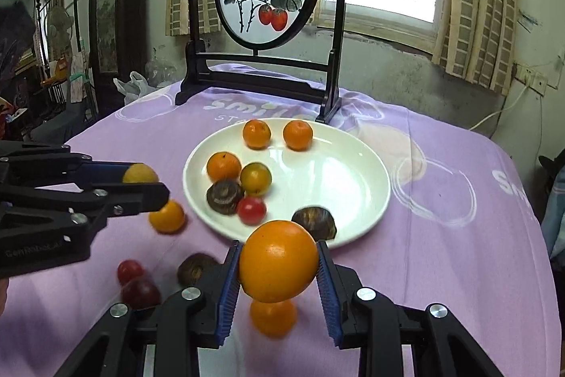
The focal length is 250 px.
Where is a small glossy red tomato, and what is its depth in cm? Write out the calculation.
Position in the image: (250, 209)
Endpoints: (241, 220), (261, 199)
Size in the image = √((261 − 241)² + (220 − 199)²) = 29 px
Real size ≈ 3.1 cm
Depth = focal length × real size / size in the image = 250 × 3.1 / 29 = 26.7 cm
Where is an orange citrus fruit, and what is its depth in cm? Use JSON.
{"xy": [279, 256], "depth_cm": 9.8}
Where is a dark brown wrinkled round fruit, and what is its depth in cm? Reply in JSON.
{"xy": [225, 192], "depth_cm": 26.7}
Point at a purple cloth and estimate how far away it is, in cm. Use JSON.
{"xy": [457, 238], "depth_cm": 24.6}
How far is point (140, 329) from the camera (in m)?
0.06
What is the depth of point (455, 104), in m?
0.83
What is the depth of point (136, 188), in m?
0.12
